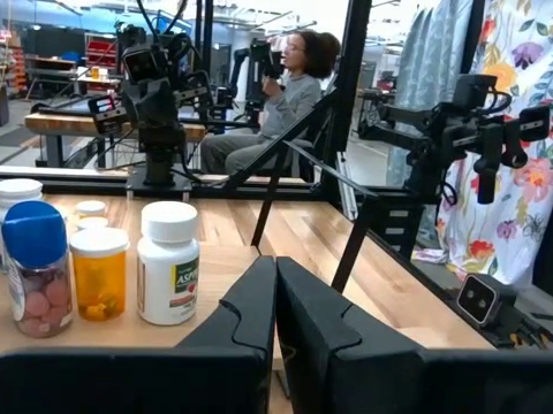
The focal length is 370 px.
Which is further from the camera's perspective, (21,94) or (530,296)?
(21,94)

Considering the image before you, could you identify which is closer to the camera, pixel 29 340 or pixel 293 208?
pixel 29 340

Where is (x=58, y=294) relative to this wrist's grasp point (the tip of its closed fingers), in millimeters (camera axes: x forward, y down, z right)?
(152, 45, -163)

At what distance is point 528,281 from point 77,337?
2845 mm

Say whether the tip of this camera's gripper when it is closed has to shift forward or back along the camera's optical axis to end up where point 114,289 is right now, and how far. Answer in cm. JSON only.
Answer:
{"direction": "forward", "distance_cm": 17.9}

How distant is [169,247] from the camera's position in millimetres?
284

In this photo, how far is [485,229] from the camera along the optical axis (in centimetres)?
266.2

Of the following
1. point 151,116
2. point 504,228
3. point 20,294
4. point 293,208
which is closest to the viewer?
point 20,294

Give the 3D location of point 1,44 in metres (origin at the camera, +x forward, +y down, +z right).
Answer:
(4.273, -1.998, -3.357)

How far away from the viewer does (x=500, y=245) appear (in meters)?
2.563

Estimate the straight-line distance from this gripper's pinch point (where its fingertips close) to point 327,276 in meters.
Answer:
0.420

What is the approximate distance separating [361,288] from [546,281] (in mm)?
2517

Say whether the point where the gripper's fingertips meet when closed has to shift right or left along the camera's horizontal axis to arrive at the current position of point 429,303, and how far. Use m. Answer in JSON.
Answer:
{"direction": "right", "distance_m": 0.192}

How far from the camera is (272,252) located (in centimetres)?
56.6

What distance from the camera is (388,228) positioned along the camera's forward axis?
0.868 m

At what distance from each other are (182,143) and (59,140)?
1313mm

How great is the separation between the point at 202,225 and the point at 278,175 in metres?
0.230

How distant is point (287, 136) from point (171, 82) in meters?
0.272

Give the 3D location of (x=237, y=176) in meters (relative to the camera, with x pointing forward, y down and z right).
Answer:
(0.760, -0.062, -0.080)

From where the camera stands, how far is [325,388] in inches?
2.50

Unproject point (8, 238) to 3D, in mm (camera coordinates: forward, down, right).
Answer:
(244, 22, -187)

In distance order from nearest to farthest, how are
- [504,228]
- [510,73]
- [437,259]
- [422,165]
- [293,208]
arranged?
[293,208] < [422,165] < [510,73] < [504,228] < [437,259]

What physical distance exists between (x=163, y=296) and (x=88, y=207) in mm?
399

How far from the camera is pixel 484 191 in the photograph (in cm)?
67.0

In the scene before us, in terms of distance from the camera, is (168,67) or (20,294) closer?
(20,294)

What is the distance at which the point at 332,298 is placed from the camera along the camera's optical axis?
0.078 metres

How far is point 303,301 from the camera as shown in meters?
0.077
